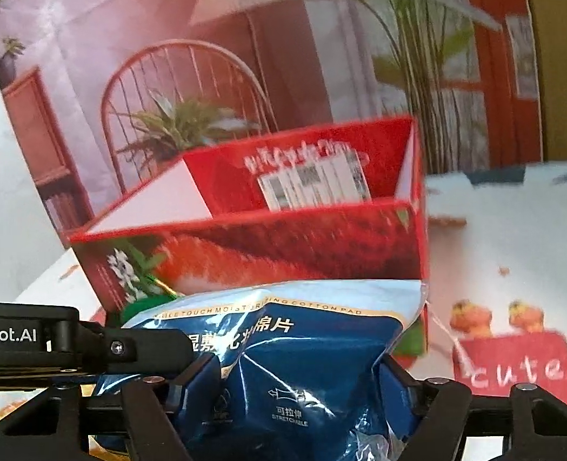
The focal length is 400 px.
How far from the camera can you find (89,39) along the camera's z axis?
0.812m

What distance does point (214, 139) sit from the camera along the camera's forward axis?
2.848ft

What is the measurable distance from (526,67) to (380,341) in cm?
72.8

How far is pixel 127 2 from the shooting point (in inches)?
29.45

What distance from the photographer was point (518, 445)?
0.185 ft

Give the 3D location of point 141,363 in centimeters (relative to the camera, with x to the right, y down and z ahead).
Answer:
(-5.3, 4.8, 13.6)

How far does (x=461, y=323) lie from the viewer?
0.318m

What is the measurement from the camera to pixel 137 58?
0.812m

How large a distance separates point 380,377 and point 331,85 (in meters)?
0.715

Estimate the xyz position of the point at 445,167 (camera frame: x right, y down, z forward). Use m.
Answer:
(0.320, -0.131, 0.757)

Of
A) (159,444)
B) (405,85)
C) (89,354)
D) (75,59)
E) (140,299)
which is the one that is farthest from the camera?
(75,59)

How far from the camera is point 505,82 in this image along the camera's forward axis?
63.9cm

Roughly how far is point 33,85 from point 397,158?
3.248ft

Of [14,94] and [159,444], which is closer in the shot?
[159,444]

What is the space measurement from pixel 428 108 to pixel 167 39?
0.554m

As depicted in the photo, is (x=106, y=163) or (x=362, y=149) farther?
(x=106, y=163)

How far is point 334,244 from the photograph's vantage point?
0.270 metres

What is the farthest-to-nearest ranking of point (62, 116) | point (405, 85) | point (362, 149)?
1. point (62, 116)
2. point (405, 85)
3. point (362, 149)

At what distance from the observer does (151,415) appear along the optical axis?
74mm

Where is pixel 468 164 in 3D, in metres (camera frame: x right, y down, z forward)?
(0.365, -0.137, 0.737)

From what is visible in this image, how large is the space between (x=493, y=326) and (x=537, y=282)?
7.9 centimetres

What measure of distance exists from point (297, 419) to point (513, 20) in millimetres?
761
